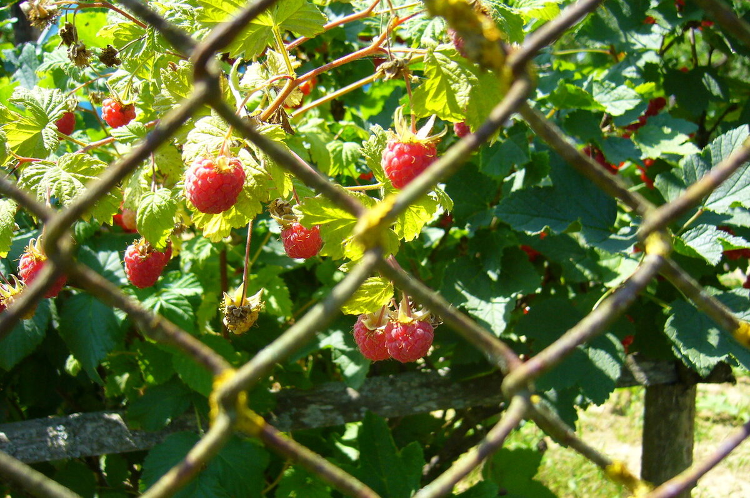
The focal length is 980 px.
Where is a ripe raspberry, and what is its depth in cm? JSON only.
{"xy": [408, 150], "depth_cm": 32.5}
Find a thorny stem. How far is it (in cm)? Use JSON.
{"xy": [247, 262], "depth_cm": 36.0}
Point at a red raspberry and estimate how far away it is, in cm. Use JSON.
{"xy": [214, 183], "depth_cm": 31.8}
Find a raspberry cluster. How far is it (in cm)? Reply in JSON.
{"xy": [394, 333], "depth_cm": 34.6}
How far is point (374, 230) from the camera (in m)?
0.24
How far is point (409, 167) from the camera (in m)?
0.32
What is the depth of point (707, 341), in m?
0.46
